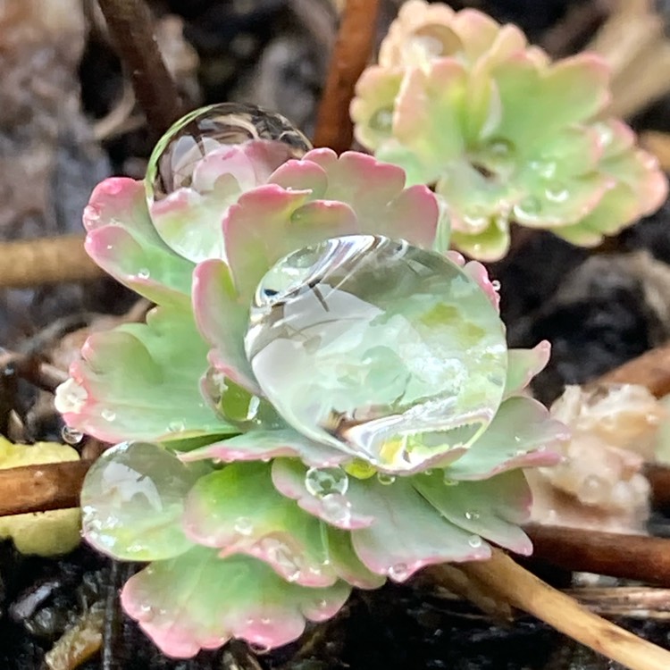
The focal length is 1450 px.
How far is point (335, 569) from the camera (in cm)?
4.4
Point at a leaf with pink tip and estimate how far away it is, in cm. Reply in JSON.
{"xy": [223, 602], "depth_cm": 4.4}
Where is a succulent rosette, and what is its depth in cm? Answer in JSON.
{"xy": [294, 395], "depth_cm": 4.4}
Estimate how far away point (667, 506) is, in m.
0.059
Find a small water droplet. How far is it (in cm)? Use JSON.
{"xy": [211, 138], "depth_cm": 5.3}
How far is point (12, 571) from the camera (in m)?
0.054
